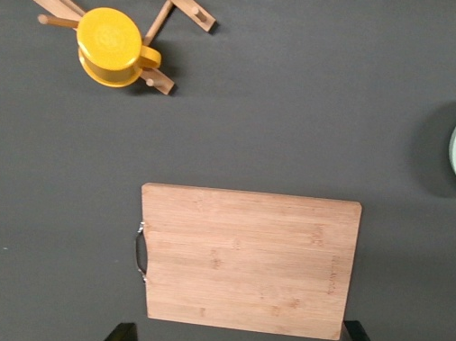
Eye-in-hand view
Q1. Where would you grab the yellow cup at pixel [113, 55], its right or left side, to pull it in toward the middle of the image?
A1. Right

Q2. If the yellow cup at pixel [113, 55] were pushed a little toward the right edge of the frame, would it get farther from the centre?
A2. No

